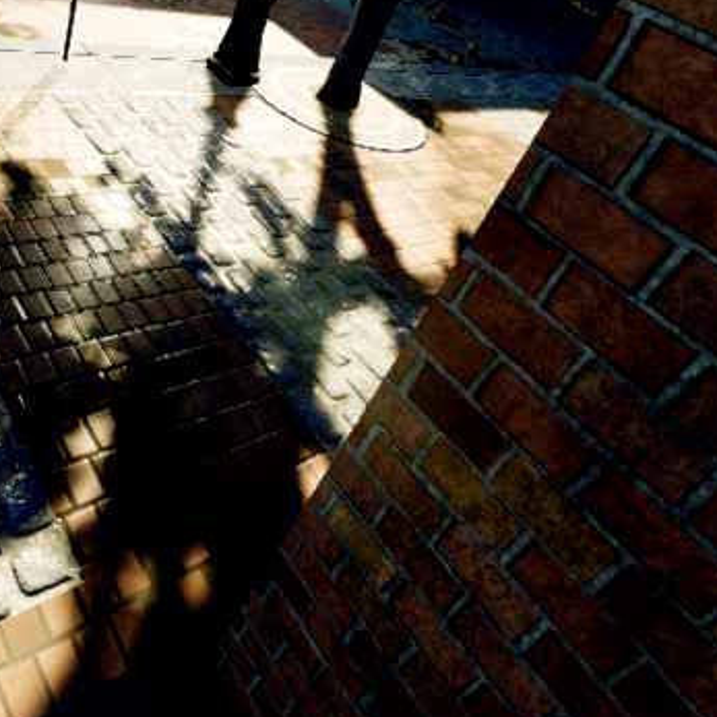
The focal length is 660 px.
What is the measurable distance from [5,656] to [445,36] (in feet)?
35.8

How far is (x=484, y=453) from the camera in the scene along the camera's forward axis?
1.26 meters

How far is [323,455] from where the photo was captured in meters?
3.01

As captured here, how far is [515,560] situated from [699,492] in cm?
35

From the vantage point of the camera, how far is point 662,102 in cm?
91

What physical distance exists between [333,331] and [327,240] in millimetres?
889

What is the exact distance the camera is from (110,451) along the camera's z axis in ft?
8.36

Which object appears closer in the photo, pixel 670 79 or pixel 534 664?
pixel 670 79

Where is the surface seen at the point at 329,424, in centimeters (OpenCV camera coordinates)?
(-15, 28, 312)

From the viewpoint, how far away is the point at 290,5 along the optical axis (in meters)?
8.67

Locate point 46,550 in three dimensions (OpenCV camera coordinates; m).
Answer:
(-1.03, 0.63, 2.17)

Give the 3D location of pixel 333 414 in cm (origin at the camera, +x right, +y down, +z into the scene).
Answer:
(-13, 24, 318)

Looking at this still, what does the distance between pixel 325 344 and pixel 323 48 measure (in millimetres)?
5638

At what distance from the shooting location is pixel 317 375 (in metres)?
3.32

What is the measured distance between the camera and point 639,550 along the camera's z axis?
112 cm

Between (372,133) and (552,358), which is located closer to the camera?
(552,358)

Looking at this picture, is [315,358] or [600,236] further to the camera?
[315,358]

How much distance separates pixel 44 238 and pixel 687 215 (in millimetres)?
3076

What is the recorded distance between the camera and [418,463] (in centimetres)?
137

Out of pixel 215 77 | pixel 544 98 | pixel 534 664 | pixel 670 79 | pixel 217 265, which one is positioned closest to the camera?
pixel 670 79

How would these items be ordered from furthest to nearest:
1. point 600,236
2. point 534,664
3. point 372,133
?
point 372,133, point 534,664, point 600,236

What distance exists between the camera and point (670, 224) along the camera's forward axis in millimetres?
950

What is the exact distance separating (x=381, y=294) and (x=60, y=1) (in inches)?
185
